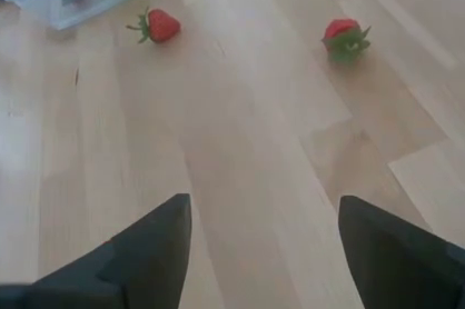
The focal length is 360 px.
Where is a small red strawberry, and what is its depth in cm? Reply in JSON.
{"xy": [159, 27], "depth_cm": 39.8}
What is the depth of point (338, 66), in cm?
32.0
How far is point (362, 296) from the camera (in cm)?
9.3
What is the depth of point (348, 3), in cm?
35.8
